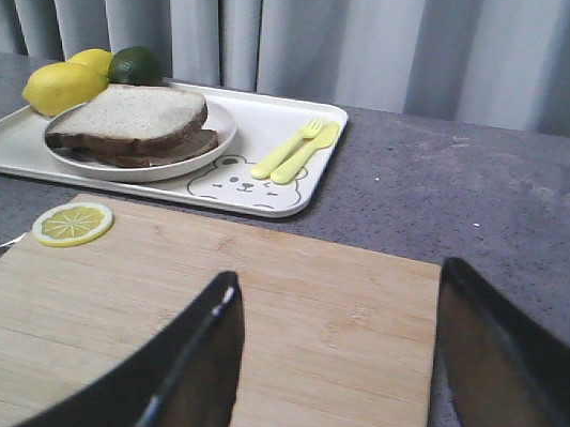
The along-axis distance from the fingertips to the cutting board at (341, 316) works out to 8 inches.
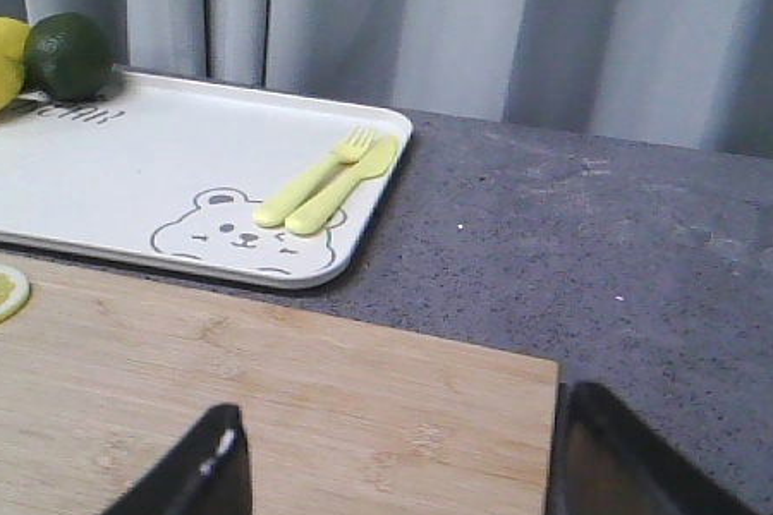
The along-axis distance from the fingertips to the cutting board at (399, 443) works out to 8 inches.
